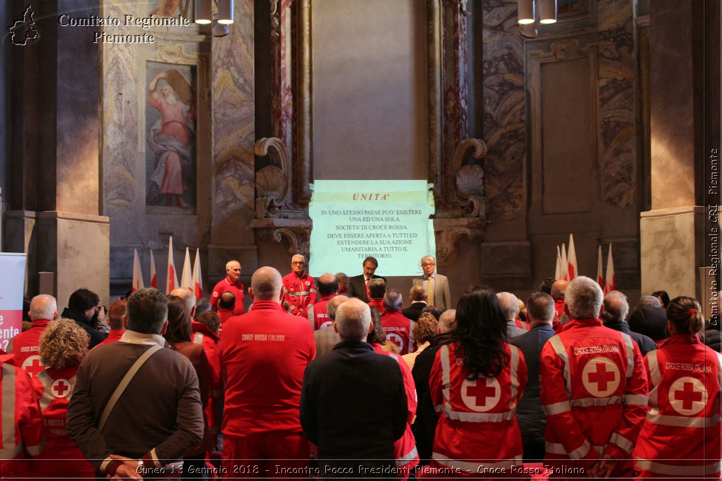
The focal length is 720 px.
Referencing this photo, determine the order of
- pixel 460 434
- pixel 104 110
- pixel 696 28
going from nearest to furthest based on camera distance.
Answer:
pixel 460 434 < pixel 696 28 < pixel 104 110

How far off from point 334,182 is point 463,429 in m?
8.50

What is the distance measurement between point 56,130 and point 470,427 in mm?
7086

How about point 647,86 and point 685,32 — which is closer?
point 685,32

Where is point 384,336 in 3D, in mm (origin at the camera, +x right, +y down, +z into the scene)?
(140, 567, 4219)

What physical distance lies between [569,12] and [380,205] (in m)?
4.48

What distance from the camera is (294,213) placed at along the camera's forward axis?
37.6ft

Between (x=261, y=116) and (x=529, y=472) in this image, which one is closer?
(x=529, y=472)

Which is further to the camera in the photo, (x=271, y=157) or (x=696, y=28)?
(x=271, y=157)

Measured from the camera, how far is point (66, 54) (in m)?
8.75

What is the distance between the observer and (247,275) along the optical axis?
37.3ft

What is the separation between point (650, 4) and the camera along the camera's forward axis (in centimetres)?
891

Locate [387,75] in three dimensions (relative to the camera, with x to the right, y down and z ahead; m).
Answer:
(0.45, -2.74, 11.91)

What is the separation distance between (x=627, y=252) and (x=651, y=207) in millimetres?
1647

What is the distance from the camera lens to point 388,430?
3412 millimetres

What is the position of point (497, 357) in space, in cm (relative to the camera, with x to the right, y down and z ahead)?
(66, 57, 347)

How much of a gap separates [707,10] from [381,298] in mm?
5539

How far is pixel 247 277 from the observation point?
11383 mm

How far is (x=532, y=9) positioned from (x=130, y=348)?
6946mm

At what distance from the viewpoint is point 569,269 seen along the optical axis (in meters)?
9.73

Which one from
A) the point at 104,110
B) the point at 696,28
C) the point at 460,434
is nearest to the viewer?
the point at 460,434

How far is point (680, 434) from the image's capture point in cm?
378

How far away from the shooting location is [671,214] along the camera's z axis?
8.47 m
